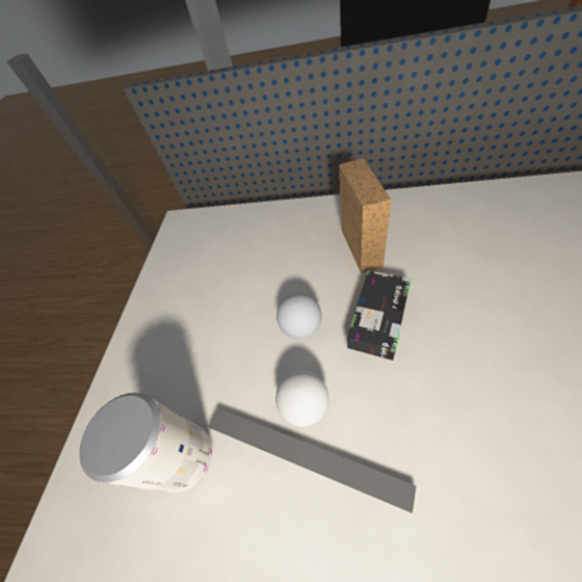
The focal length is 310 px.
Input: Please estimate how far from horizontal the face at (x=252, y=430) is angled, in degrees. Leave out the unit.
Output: 0
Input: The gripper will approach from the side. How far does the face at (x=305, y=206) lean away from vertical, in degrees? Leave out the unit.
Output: 90
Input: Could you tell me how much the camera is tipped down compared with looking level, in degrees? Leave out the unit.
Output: 53
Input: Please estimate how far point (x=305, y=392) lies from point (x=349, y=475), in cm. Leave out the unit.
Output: 9
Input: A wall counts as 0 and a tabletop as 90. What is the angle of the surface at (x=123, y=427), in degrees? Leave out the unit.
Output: 90
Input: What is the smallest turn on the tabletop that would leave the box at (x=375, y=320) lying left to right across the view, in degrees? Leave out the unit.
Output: 69
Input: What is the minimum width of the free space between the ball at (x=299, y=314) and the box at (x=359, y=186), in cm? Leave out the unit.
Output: 9
